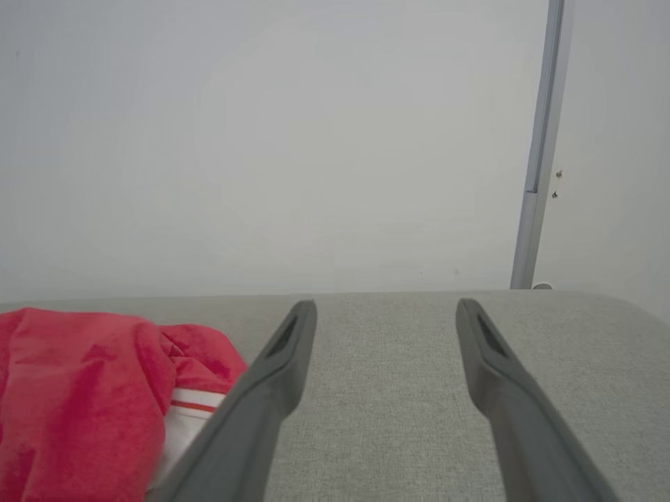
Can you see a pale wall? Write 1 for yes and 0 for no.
1
